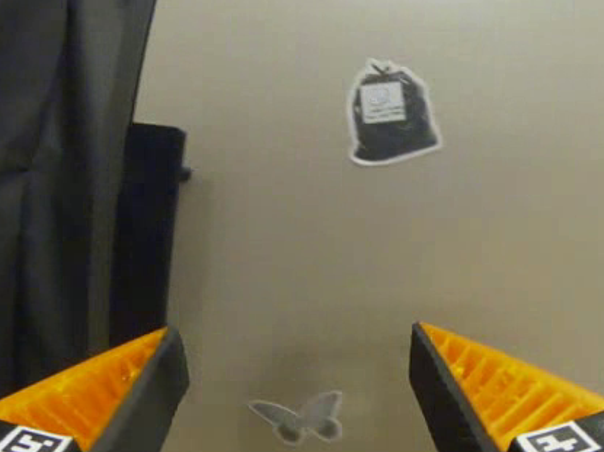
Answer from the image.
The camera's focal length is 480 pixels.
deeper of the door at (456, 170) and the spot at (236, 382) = spot at (236, 382)
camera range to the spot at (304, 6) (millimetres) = 221
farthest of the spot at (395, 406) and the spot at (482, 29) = spot at (395, 406)
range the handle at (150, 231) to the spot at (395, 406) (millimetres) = 162
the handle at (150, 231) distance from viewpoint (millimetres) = 206
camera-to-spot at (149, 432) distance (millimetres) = 123
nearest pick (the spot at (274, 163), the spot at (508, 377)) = spot at (508, 377)
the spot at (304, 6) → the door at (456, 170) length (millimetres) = 126
